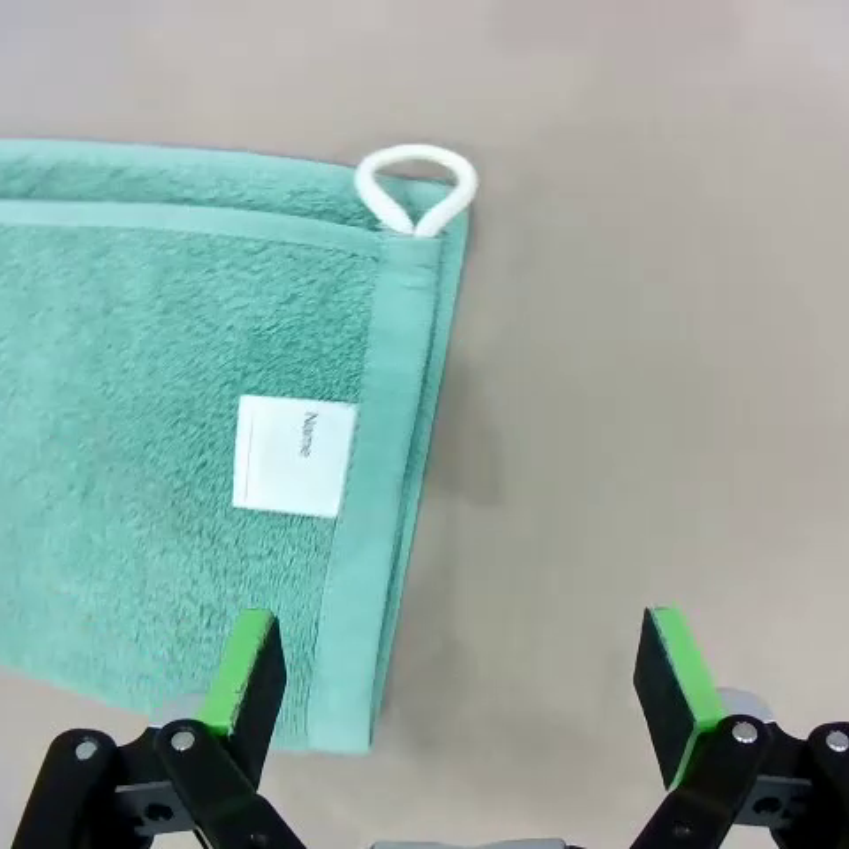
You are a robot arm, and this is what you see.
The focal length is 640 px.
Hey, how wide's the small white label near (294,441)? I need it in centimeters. 3.4 centimeters
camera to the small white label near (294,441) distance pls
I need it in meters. 0.186 meters
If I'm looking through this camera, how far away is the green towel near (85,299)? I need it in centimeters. 17.6 centimeters
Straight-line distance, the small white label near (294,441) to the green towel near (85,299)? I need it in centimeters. 8.1 centimeters
